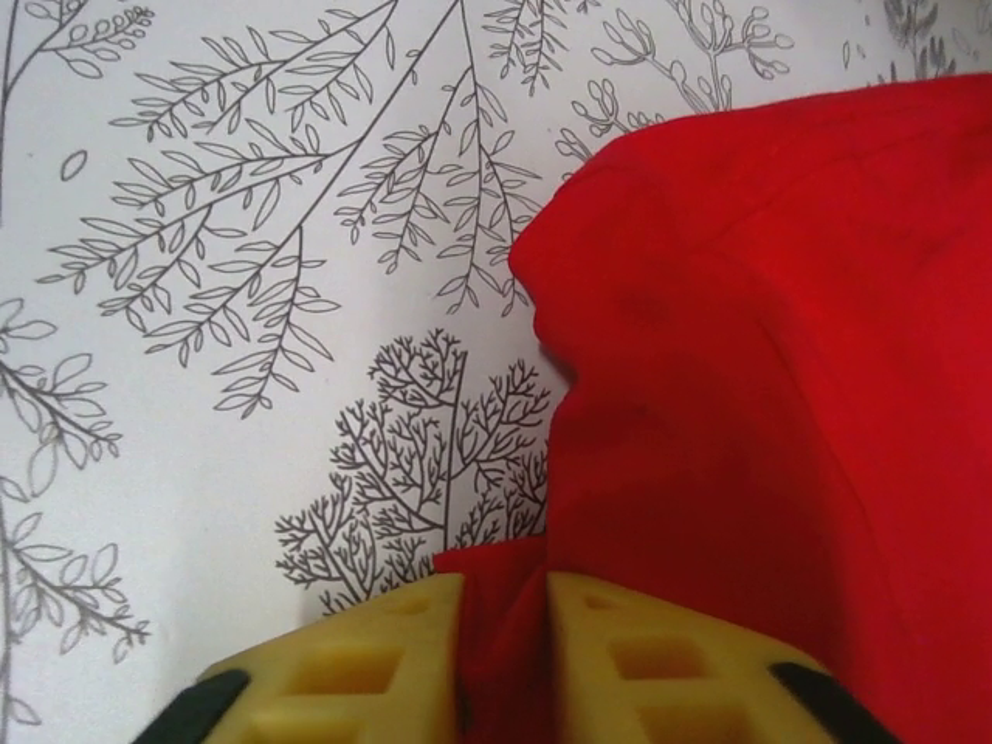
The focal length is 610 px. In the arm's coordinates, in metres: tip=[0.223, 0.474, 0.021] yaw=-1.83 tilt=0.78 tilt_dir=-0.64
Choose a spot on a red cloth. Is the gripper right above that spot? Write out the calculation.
Red cloth: pixel (504, 636)
Where the gripper would land: (506, 601)
Error right in the image ≈ -0.001 m
Error up in the image ≈ -0.005 m
Image right, in the arm's axes = (cos(yaw), sin(yaw)) = (cos(-1.83), sin(-1.83)) = (-0.256, -0.967)
Image up, in the arm's axes = (-sin(yaw), cos(yaw)) = (0.967, -0.256)
Move = error right × image right + error up × image up = -0.001 × (-0.256, -0.967) + (-0.005) × (0.967, -0.256) = (-0.005, 0.002) m
Target = tip + move = (0.223, 0.474) + (-0.005, 0.002) = (0.218, 0.476) m
Distance to move = √((-0.005)² + 0.002²) = 0.005 m
Lined up (within 0.02 m)? 0.005 < 0.02, so yes
